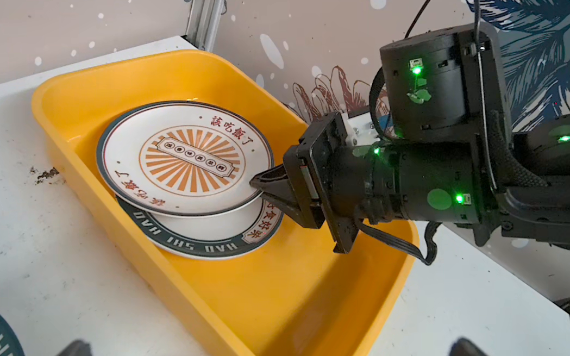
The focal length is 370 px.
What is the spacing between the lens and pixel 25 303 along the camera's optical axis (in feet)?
0.89

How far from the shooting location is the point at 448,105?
22.3 centimetres

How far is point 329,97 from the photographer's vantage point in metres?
0.61

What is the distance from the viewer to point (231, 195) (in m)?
0.39

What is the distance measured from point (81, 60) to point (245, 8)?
0.28 m

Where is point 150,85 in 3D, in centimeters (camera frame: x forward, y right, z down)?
(43.1, -16.4, -10.7)

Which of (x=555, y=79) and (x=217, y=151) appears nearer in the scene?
(x=217, y=151)

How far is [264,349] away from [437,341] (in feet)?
0.64

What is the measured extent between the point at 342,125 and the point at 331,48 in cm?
29.1

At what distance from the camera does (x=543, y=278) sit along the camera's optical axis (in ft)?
1.91

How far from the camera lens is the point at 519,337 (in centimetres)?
45.2

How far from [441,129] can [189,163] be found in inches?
10.15

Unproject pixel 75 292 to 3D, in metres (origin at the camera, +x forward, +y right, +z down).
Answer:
(0.291, -0.168, 0.084)

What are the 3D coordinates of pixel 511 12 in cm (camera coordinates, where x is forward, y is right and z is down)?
(43.8, 27.0, -18.7)

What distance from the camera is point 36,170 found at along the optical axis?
0.35 metres

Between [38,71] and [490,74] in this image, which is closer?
[490,74]

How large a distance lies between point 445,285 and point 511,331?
84 mm

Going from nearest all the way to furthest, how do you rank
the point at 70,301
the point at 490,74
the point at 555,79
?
the point at 490,74 < the point at 70,301 < the point at 555,79

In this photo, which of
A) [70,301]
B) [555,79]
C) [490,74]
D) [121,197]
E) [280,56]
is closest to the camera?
[490,74]

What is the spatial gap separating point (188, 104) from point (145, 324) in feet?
0.79

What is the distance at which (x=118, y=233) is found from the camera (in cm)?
29.3

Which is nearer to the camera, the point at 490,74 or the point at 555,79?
the point at 490,74

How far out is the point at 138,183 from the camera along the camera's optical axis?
35.1cm
